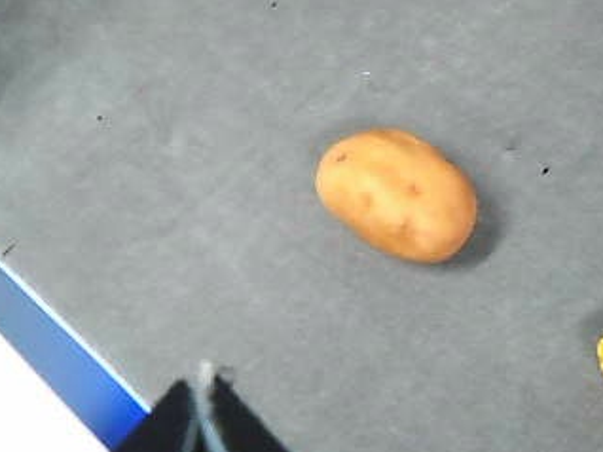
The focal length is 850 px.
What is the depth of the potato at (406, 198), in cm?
46.2
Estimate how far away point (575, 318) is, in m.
0.453
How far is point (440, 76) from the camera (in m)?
0.537
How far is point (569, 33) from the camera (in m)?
0.531
